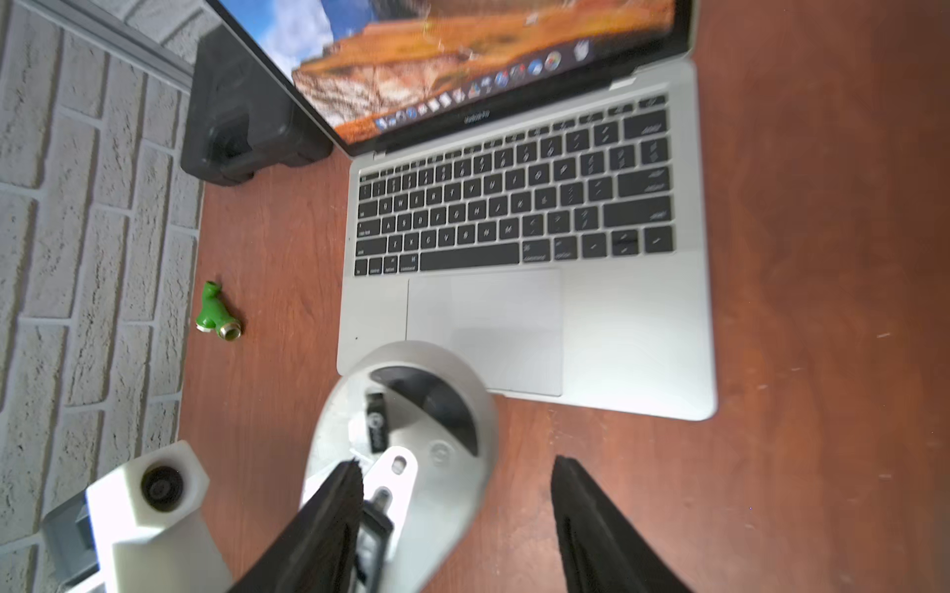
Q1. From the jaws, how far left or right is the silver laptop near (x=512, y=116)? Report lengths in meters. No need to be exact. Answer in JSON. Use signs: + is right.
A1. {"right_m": 0.04}

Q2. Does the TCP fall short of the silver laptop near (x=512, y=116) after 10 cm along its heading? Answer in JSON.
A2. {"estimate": true}

